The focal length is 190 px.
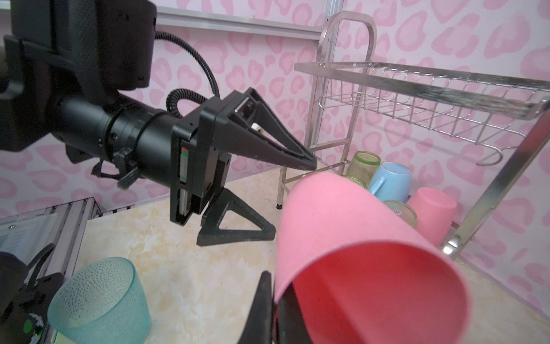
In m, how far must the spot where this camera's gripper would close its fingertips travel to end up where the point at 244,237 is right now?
0.103

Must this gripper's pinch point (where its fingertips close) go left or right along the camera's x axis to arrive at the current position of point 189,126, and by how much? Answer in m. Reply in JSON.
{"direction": "left", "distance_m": 0.054}

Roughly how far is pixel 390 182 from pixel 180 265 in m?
0.451

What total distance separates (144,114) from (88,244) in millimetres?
419

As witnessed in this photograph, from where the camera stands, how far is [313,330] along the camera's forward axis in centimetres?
10.0

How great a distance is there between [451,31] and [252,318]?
23.32 inches

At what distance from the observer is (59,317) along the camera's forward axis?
0.211 m

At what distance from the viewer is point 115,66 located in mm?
133

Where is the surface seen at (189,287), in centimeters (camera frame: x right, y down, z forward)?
(-15.0, 19.2, 34.4)

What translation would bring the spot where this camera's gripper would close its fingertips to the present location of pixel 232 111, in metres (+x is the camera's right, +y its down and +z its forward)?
(-0.025, -0.086, 0.026)

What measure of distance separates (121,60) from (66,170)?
515mm

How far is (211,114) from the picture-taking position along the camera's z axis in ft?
0.367

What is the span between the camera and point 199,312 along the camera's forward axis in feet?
1.030

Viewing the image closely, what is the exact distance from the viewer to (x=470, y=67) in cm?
38.3

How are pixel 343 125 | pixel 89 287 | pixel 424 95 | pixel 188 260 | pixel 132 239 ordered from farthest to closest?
pixel 343 125
pixel 132 239
pixel 188 260
pixel 89 287
pixel 424 95

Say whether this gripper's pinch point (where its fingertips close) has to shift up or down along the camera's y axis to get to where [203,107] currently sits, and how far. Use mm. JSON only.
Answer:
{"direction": "up", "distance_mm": 87}

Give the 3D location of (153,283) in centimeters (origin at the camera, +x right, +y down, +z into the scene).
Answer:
(-21.7, 18.7, 34.6)

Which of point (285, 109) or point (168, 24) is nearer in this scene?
point (168, 24)

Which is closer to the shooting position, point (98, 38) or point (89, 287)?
point (98, 38)

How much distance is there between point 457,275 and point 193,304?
366 millimetres

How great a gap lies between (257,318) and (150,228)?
0.478 m

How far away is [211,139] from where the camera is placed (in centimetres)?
11.9

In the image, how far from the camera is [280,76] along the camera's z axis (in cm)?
62.6

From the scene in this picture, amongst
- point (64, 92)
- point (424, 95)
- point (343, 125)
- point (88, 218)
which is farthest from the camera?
point (343, 125)

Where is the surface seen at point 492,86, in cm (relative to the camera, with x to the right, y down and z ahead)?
(41.5, -15.3, 36.4)

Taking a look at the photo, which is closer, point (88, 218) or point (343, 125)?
point (88, 218)

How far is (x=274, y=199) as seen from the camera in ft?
1.806
